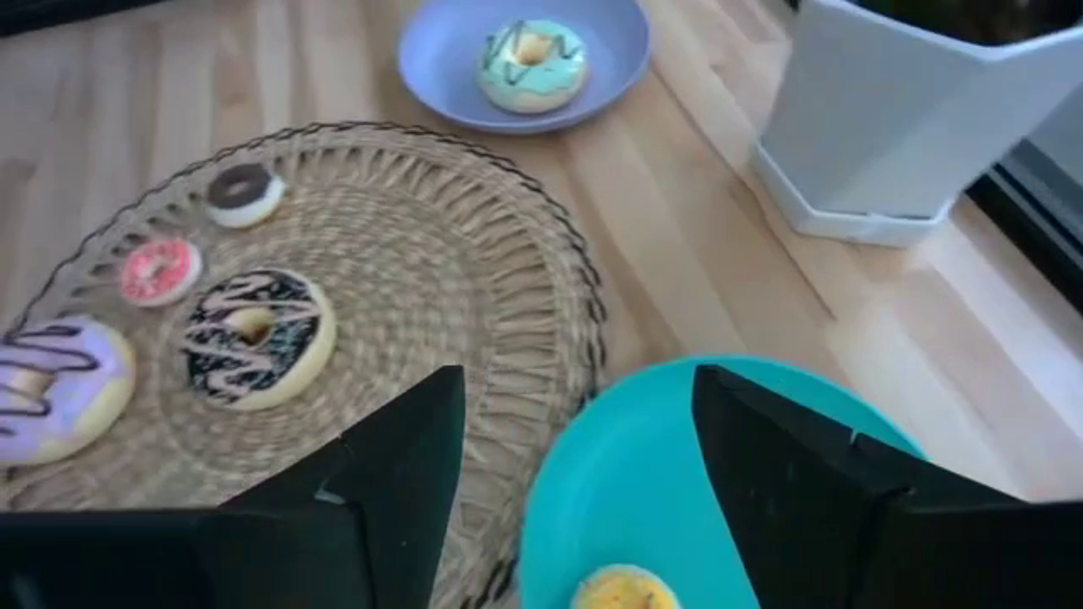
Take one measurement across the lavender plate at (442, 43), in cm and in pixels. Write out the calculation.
True size ≈ 18.6 cm
Endpoints: (400, 66), (645, 66)
Apparent size = 645 - 400 = 245 px
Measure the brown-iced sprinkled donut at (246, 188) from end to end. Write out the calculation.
True size ≈ 4.9 cm
Endpoints: (207, 196), (281, 196)
Apparent size = 281 - 207 = 74 px
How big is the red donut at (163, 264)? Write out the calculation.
True size ≈ 4.8 cm
Endpoints: (121, 277), (201, 268)
Apparent size = √((201 - 121)² + (277 - 268)²) = 81 px
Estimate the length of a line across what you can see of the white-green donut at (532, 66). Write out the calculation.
True size ≈ 7.8 cm
Endpoints: (479, 66), (586, 66)
Apparent size = 586 - 479 = 107 px
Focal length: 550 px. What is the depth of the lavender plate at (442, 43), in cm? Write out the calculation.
Distance from the camera = focal length · true size / apparent size = 550 · 18.6 / 245 = 41.8 cm
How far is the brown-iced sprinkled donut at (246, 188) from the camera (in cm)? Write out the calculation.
Distance from the camera = focal length · true size / apparent size = 550 · 4.9 / 74 = 36.4 cm
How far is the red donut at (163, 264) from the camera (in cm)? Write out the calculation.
Distance from the camera = focal length · true size / apparent size = 550 · 4.8 / 81 = 32.6 cm
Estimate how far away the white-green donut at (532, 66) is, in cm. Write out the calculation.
Distance from the camera = focal length · true size / apparent size = 550 · 7.8 / 107 = 40.1 cm
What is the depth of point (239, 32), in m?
0.501
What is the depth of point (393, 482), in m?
0.065
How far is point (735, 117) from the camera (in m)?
0.403
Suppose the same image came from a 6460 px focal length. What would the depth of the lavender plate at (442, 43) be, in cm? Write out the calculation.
Distance from the camera = focal length · true size / apparent size = 6460 · 18.6 / 245 = 490.4 cm
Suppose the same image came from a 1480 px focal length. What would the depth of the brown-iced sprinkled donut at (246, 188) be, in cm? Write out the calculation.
Distance from the camera = focal length · true size / apparent size = 1480 · 4.9 / 74 = 98.0 cm
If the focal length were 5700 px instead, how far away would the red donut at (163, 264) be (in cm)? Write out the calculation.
Distance from the camera = focal length · true size / apparent size = 5700 · 4.8 / 81 = 337.8 cm
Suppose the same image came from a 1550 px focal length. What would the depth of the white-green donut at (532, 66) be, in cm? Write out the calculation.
Distance from the camera = focal length · true size / apparent size = 1550 · 7.8 / 107 = 113.0 cm
